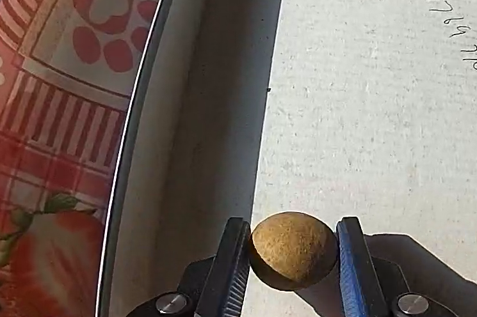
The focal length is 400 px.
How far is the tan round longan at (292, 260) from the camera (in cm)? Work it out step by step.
Real size: about 2.3 cm
Edge pixels: (292, 211), (292, 291)
Size in the image = 291 - 211 = 80 px
Depth = focal length * real size / size in the image = 400 * 2.3 / 80 = 11.5 cm
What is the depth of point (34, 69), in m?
0.133
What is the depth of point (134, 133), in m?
0.123
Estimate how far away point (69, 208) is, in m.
0.140
